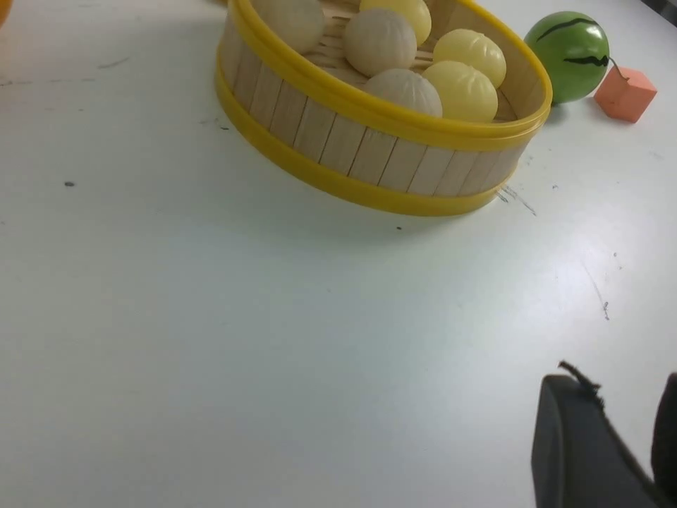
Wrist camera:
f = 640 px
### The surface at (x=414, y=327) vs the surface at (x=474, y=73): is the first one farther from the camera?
No

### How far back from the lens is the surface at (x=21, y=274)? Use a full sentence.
Relative to the camera, the surface at (x=21, y=274) sits at a depth of 27.8 cm.

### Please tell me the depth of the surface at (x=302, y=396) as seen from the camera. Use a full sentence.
The distance between the camera and the surface at (x=302, y=396) comes out to 27.6 cm.

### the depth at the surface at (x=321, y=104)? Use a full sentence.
From the viewpoint of this photo, the surface at (x=321, y=104) is 34.9 cm away.

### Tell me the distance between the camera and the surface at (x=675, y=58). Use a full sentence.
The distance between the camera and the surface at (x=675, y=58) comes out to 81.0 cm.

